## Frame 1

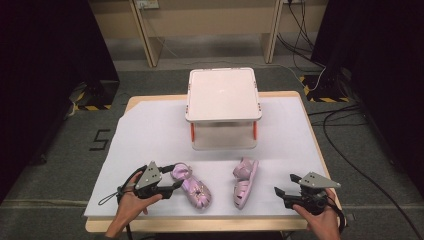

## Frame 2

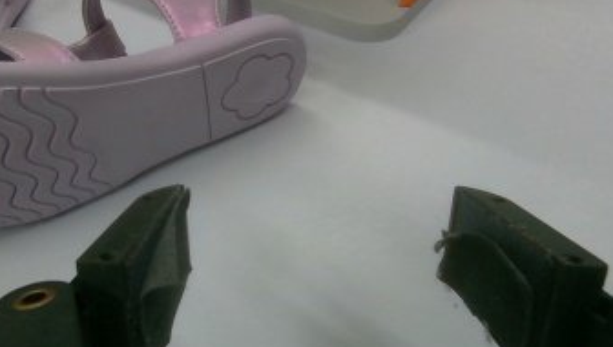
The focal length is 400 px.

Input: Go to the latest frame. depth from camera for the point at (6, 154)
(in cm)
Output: 13.1 centimetres
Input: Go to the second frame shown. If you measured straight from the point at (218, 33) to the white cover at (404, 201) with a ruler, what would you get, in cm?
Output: 10.5 centimetres
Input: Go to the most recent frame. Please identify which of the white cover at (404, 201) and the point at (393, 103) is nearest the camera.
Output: the white cover at (404, 201)
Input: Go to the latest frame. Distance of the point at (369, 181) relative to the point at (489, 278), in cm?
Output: 10.2 centimetres
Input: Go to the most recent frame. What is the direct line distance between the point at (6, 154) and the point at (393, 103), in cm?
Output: 17.6 centimetres
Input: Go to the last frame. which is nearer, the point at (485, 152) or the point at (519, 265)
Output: the point at (519, 265)
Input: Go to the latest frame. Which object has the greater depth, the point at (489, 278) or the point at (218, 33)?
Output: the point at (218, 33)
